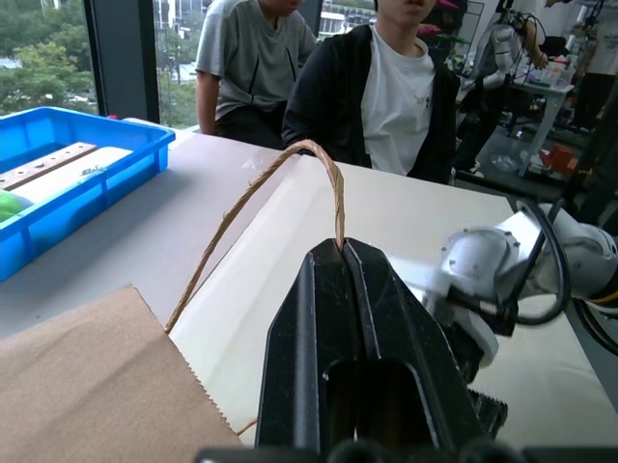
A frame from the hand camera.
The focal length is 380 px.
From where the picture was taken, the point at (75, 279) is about 376 millimeters away.
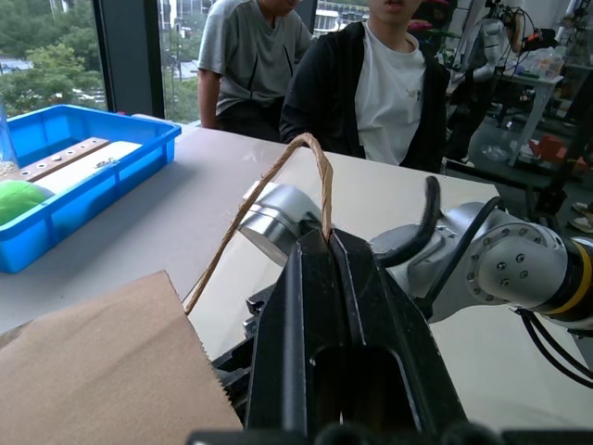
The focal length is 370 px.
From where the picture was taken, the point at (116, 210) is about 484 millimeters away.
